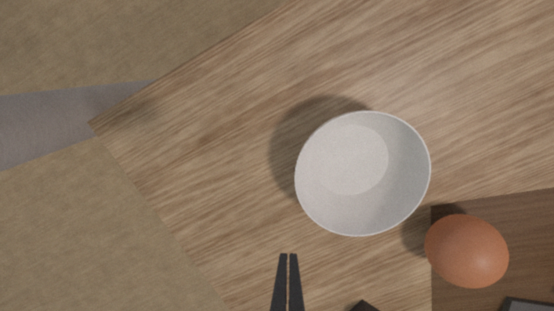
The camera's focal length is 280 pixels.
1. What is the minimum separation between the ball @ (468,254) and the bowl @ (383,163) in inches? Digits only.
1.7
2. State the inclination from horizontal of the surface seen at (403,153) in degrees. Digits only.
60
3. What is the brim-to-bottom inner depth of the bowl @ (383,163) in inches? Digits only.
1.7
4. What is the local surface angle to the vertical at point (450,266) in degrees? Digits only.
41
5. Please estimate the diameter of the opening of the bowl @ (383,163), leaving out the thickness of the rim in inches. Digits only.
4.3
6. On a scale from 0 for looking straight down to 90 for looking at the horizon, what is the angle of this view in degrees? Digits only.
18
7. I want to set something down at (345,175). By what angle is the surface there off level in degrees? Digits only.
0
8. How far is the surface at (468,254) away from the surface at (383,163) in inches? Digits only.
4.0
